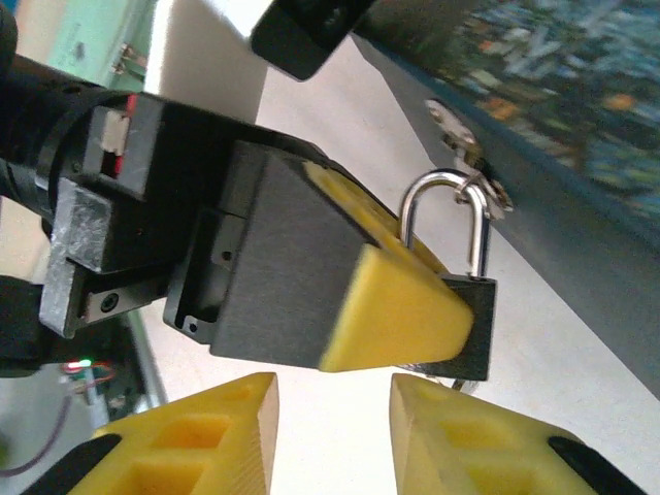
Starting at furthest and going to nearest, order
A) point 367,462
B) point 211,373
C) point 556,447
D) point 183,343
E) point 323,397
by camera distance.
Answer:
point 183,343 → point 211,373 → point 323,397 → point 367,462 → point 556,447

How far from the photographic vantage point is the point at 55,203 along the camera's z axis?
13.1 cm

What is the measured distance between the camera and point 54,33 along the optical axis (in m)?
0.470

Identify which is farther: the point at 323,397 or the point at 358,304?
the point at 323,397

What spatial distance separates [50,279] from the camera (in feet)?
0.332

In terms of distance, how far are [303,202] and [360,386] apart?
0.168 metres

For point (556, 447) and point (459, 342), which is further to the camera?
point (459, 342)

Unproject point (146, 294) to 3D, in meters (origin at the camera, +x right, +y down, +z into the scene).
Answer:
(-0.055, 0.015, 0.122)

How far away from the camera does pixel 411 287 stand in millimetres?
100

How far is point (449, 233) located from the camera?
21.5 centimetres

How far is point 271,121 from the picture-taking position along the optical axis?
1.083ft

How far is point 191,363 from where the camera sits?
1.160ft

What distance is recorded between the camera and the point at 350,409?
0.782ft

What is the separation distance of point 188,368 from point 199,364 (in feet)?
0.058

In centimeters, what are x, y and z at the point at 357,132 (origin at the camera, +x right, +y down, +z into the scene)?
(2.0, -7.5, 26.8)

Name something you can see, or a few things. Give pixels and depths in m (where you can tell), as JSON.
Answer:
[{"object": "padlock", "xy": [482, 338], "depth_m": 0.111}, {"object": "painted tin", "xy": [558, 103]}]

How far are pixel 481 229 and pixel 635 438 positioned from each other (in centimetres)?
11.9

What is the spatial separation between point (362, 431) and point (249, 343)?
0.499 feet
